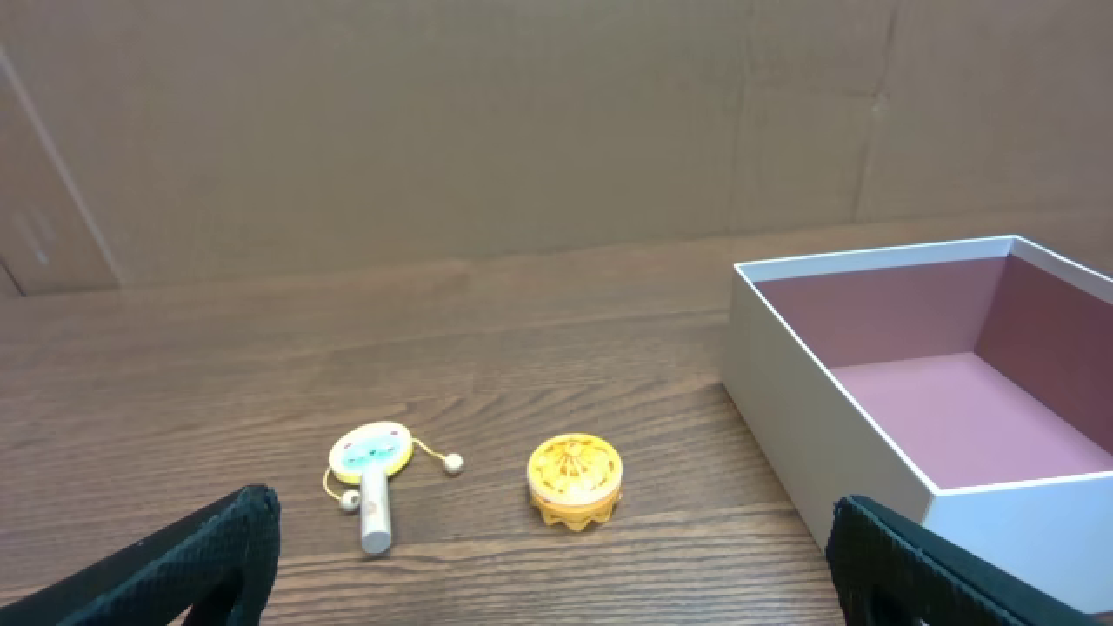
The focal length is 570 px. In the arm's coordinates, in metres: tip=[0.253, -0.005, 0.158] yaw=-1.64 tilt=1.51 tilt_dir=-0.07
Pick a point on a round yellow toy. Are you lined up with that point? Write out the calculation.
Round yellow toy: pixel (574, 470)
Going straight down, the gripper lands: below the picture
Error right in the picture ~ 0.003 m
Error up in the picture ~ 0.159 m
Picture right, in the arm's axes = (cos(yaw), sin(yaw)) = (cos(-1.64), sin(-1.64)) = (-0.069, -0.998)
Picture up, in the arm's axes = (-sin(yaw), cos(yaw)) = (0.998, -0.069)
Move = error right * picture right + error up * picture up = 0.003 * (-0.069, -0.998) + 0.159 * (0.998, -0.069) = (0.158, -0.014) m
New position = tip + move = (0.253, -0.005) + (0.158, -0.014) = (0.411, -0.019) m
Length of the move = sqrt(0.158**2 + (-0.014)**2) = 0.159 m
Lined up (within 0.02 m)? 0.159 >= 0.02, so no
